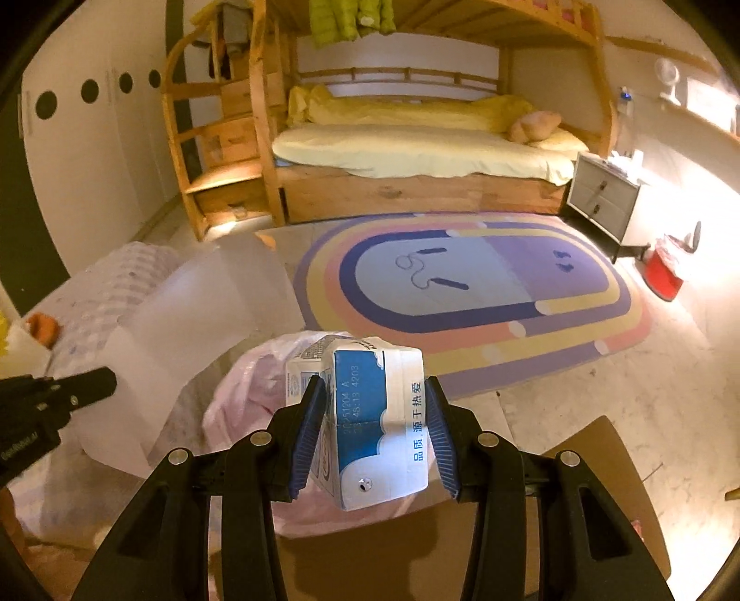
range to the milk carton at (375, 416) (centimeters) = 11.1
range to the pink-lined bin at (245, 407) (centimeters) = 33.6
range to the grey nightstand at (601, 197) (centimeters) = 96.4
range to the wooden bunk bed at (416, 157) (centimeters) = 106.5
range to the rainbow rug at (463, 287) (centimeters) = 87.8
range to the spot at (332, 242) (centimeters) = 109.9
